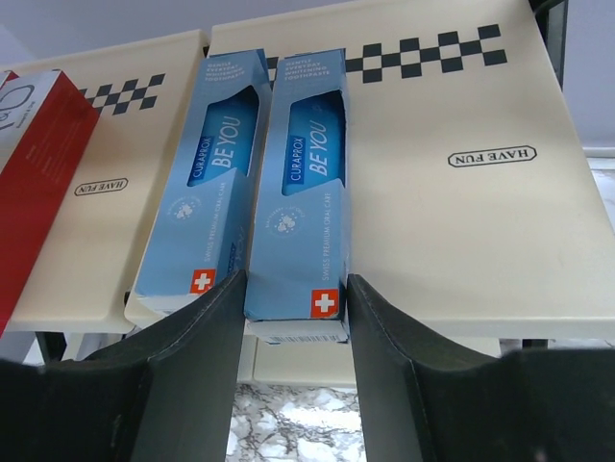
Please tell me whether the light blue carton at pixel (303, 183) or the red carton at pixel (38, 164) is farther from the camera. The red carton sits farther back.
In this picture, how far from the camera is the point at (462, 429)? About 4.5 centimetres from the camera.
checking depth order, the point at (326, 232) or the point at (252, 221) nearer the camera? the point at (326, 232)
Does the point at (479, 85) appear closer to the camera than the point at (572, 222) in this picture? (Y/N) N
